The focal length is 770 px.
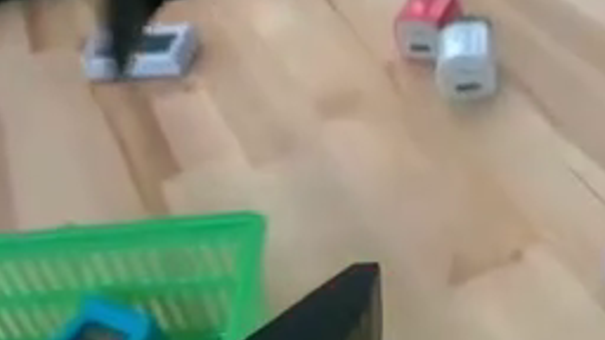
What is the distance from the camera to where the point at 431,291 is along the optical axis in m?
0.298

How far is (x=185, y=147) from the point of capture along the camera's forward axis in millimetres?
412

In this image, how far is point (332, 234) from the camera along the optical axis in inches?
13.24

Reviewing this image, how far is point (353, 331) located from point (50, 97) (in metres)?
0.430

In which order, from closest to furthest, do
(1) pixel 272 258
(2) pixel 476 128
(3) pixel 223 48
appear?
(1) pixel 272 258, (2) pixel 476 128, (3) pixel 223 48

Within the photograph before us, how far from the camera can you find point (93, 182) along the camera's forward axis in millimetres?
409

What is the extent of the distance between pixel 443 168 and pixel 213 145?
0.123m

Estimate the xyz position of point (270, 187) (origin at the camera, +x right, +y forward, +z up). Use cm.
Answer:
(-1.3, 37.0, -0.8)

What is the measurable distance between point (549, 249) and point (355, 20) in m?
0.217

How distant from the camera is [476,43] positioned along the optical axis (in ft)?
1.200

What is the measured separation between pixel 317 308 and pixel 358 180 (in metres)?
0.270

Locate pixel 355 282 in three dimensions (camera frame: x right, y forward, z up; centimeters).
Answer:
(0.7, 9.8, -1.4)

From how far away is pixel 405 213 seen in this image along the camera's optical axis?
33.4 cm

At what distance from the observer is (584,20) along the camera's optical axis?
0.405 metres

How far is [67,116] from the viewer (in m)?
0.461

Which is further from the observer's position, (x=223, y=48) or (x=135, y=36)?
(x=223, y=48)

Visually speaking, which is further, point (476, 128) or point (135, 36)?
point (476, 128)

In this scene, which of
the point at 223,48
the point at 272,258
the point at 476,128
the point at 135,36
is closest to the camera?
the point at 135,36

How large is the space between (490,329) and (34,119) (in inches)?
11.93

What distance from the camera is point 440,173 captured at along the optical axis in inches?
13.61

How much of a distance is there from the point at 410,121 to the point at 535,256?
10.9 cm

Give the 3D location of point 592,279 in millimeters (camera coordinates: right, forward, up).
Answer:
(111, 280, -42)
